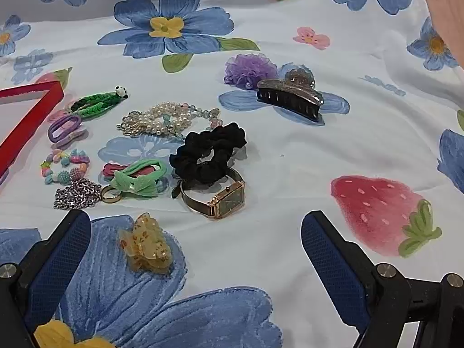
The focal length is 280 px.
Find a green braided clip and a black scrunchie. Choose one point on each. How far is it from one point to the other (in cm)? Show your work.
Green braided clip: at (96, 104), depth ≈ 37.9 cm
Black scrunchie: at (209, 151), depth ≈ 28.9 cm
Offset in the image plane ≈ 16.4 cm
Depth offset = 37.9 − 28.9 = 9.0 cm
Straight-line distance = √(offset in the image plane² + depth offset²) = √(16.4² + 9.0²) = 18.7 cm
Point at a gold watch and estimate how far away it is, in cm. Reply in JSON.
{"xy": [225, 202], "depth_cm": 22.7}
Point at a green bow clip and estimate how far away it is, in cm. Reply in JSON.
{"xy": [138, 179], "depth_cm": 25.1}
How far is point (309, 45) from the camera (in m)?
0.507
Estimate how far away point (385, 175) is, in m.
0.245
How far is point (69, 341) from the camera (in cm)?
13.2
